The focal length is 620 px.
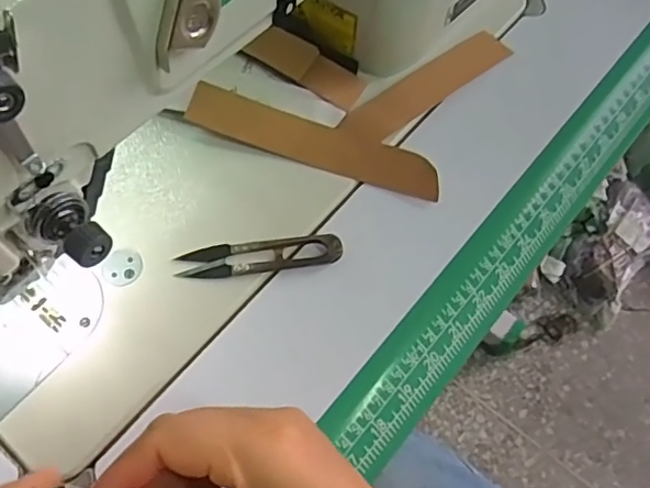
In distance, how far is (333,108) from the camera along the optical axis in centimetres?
42.5

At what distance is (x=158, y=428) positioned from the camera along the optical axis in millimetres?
229

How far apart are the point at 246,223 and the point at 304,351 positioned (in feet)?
0.292

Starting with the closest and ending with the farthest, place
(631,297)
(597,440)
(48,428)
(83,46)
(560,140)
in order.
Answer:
(83,46) → (48,428) → (560,140) → (597,440) → (631,297)

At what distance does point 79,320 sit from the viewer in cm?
36.6

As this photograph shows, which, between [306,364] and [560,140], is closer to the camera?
[306,364]

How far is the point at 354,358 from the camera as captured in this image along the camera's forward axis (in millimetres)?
355

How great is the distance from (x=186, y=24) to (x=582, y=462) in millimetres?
1037

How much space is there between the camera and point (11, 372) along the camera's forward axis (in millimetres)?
352

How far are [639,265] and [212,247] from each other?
3.343 feet

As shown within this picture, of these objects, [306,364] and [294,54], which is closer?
[306,364]

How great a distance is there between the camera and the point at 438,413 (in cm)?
107.7

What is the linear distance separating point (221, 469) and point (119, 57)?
15.6cm

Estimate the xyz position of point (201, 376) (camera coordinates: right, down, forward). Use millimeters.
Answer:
(-70, 75, 350)

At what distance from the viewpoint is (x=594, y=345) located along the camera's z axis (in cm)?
113.0

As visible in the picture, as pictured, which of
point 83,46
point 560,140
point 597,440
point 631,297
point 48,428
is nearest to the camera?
point 83,46

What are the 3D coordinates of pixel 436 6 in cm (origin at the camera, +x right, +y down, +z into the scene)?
(7.4, -15.8, 41.2)

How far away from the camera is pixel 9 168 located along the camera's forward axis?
0.225m

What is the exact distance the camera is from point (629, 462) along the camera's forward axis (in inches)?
41.11

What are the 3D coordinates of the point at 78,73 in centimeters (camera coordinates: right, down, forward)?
(-8.9, -6.2, 22.0)

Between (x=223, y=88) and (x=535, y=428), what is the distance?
88.1 centimetres

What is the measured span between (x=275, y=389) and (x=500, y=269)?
0.159 m

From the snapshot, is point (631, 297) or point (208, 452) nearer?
point (208, 452)
